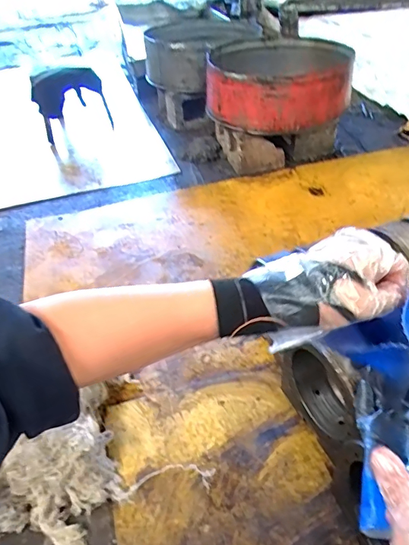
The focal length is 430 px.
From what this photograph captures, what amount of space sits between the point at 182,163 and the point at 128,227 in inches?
18.39

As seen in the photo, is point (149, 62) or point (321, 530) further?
point (149, 62)

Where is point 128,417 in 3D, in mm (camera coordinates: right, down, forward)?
(-165, 317, 936)

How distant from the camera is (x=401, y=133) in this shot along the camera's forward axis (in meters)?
1.86

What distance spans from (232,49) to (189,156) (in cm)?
46.4

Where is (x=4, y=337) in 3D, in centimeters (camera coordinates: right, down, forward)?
(-13.5, 4.4, 28.9)

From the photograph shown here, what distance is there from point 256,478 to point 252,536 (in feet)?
0.33

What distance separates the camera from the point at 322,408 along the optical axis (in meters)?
0.87

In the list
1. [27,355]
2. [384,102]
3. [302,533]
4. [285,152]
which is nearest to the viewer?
[27,355]

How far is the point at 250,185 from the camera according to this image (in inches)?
63.31

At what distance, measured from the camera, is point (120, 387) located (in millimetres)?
991

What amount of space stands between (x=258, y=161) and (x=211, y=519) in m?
1.26

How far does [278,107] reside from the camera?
4.875ft

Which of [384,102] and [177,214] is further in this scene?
[384,102]

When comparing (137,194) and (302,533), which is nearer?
(302,533)

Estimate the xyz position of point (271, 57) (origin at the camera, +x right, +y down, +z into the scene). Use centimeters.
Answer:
(26.8, -86.7, 172.2)

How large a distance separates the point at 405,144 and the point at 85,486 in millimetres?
1725

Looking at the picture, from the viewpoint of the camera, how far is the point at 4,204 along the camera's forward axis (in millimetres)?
1694

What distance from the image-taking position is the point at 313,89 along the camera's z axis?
1.46 metres

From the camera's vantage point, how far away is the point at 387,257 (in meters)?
0.37

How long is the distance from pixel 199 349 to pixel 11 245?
0.76 meters

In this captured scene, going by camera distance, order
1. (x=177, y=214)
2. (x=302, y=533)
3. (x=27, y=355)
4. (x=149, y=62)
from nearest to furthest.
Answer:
1. (x=27, y=355)
2. (x=302, y=533)
3. (x=177, y=214)
4. (x=149, y=62)

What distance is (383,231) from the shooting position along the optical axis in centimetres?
100.3
